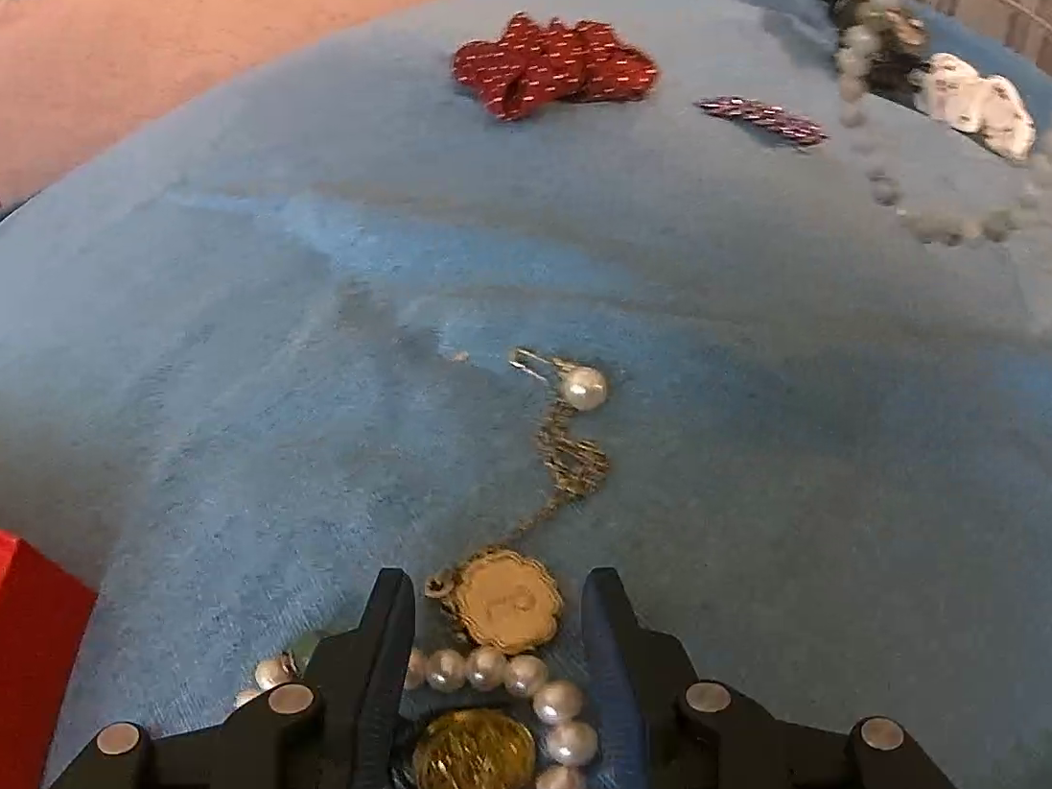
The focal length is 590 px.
Is the gold pendant more than 0.9 cm wide, edge to edge? Reply YES or NO. -> YES.
Estimate how far from the lens the gold pendant is. -> 12.4 cm.
Looking at this photo, is the red scrunchie or the blue blanket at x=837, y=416 farther from where the picture was taken? -> The red scrunchie.
